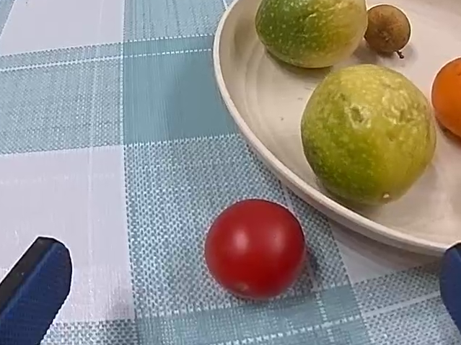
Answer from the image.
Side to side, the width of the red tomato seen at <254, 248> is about 3.3 centimetres.
